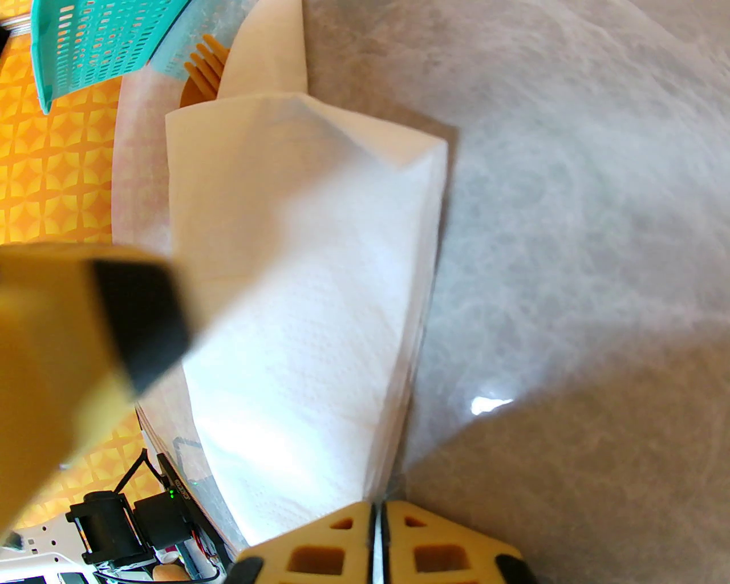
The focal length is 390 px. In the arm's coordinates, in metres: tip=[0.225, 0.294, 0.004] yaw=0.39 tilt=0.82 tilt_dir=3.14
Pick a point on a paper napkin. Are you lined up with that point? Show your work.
Paper napkin: at (296, 296)
Going straight down, the gripper lands at: (384, 499)
Offset right in the picture: about -0.016 m
Offset up in the picture: about 0.053 m
Picture right, in the arm's axes = (cos(yaw), sin(yaw)) = (cos(0.39), sin(0.39)) = (0.925, 0.380)
Picture up, in the arm's axes = (-sin(yaw), cos(yaw)) = (-0.380, 0.925)
Move = offset right * picture right + offset up * picture up = -0.016 * (0.925, 0.380) + 0.053 * (-0.380, 0.925) = (-0.035, 0.043) m
Target = tip + move = (0.225, 0.294) + (-0.035, 0.043) = (0.190, 0.337) m
Distance to move = sqrt((-0.035)^2 + 0.043^2) = 0.055 m
Lined up (within 0.02 m)? 0.055 >= 0.02, so no
